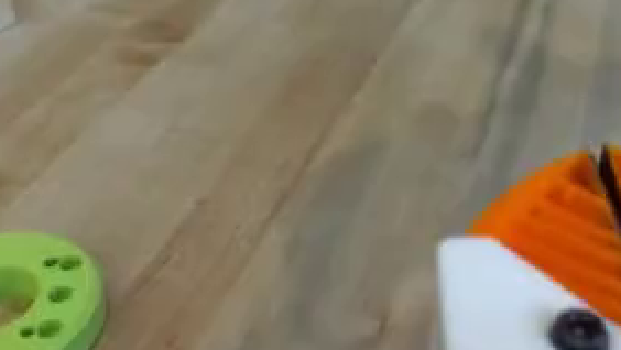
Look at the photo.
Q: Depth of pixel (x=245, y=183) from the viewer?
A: approx. 45.0cm
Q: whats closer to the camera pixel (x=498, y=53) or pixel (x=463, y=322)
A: pixel (x=463, y=322)
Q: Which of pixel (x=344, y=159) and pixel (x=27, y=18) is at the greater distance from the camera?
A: pixel (x=27, y=18)
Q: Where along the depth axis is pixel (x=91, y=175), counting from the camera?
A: approx. 46.1cm
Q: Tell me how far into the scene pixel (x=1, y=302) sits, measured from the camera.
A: approx. 38.1cm
